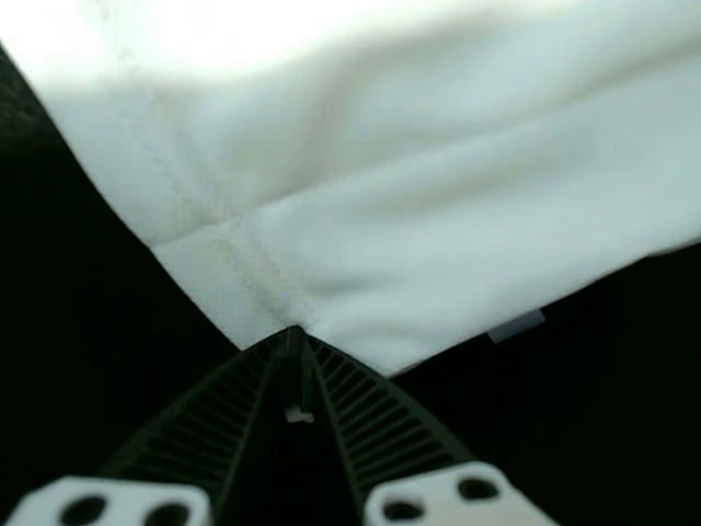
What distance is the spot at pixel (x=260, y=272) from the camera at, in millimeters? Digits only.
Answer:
142
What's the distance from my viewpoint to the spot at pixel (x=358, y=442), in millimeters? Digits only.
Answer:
98
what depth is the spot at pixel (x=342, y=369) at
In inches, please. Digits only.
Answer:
5
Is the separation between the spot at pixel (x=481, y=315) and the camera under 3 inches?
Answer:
Nope.
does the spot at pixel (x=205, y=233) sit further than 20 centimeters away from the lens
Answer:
Nope.
